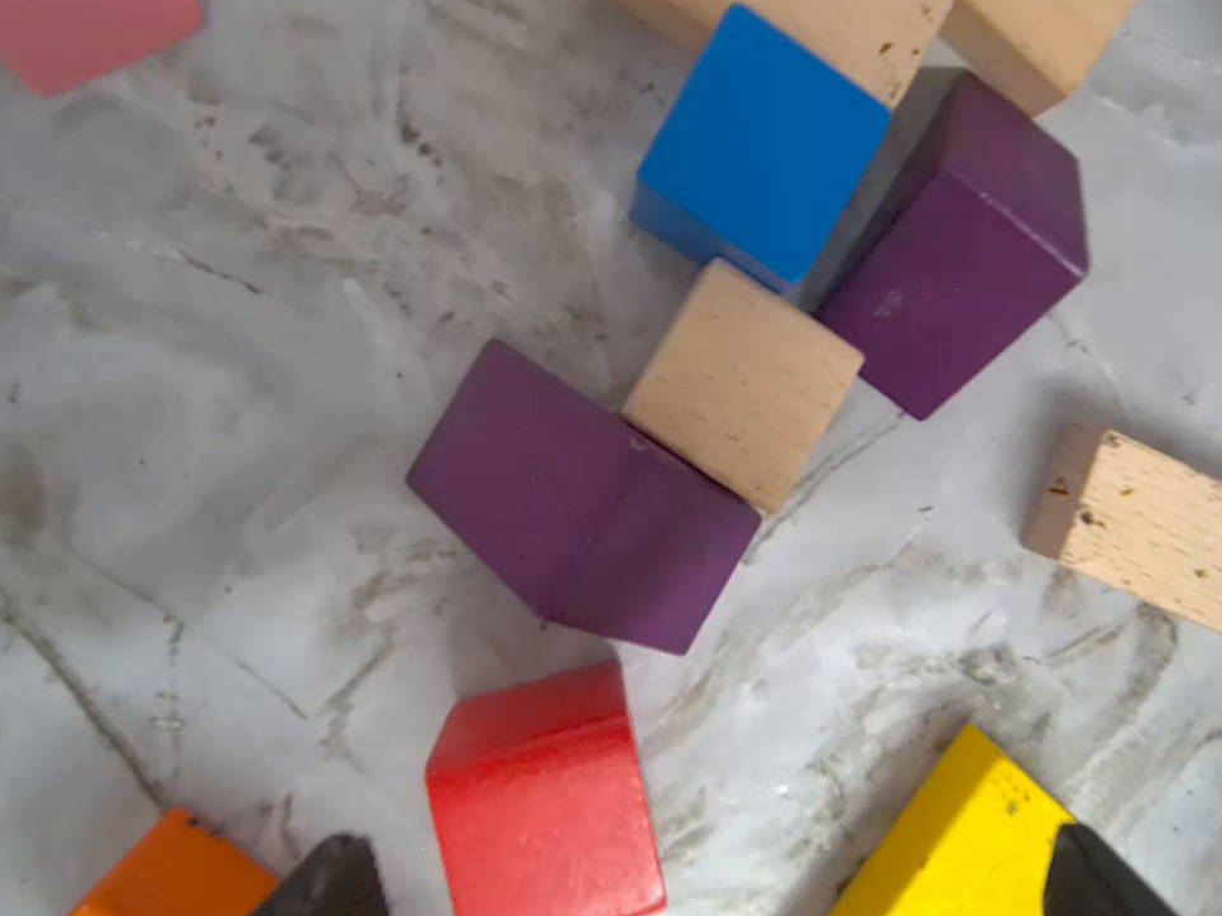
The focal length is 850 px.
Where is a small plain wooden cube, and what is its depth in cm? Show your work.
Location: (750, 375)
Edge pixels: (663, 338), (823, 433)
Apparent size = √((823 - 663)² + (433 - 338)²) = 186 px
Actual size ≈ 2.9 cm
Distance from the camera = focal length × actual size / apparent size = 850 × 2.9 / 186 = 13.3 cm
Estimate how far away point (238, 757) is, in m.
0.139
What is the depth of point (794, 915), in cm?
15.5
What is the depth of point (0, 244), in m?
0.133
